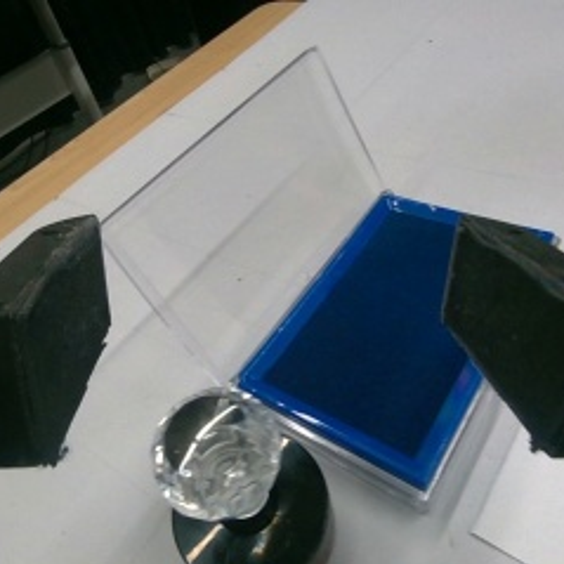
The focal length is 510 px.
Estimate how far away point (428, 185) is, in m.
0.293
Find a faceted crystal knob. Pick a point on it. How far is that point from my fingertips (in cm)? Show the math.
Where the fingertips would meet: pixel (273, 261), depth: about 10.8 cm
Faceted crystal knob: pixel (218, 444), depth: about 12.9 cm
Ahead = object depth - fingertip depth = 12.9 - 10.8 = 2.1 cm
Right of the fingertips: about -1.3 cm
Down from the fingertips: about 4.5 cm
Straight-line distance = sqrt(ahead^2 + right^2 + down^2) = sqrt(2.1^2 + (-1.3)^2 + 4.5^2) = 5.1 cm
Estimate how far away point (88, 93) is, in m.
1.717
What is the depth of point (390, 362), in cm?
20.3
